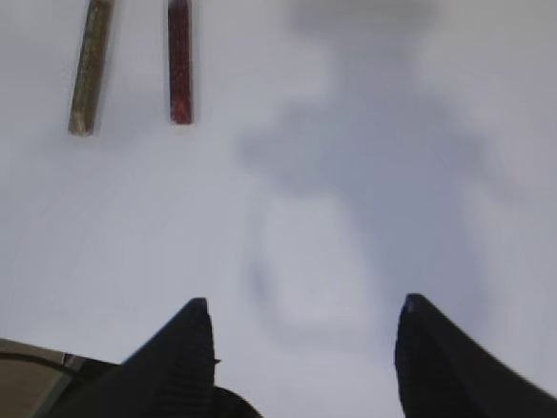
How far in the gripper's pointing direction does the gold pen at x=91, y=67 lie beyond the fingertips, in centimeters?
24.4 cm
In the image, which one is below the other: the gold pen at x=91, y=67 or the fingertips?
the fingertips
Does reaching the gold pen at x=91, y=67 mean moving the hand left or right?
left
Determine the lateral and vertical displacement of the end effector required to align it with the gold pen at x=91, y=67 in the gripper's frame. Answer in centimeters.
14.2 cm to the left; 2.9 cm up
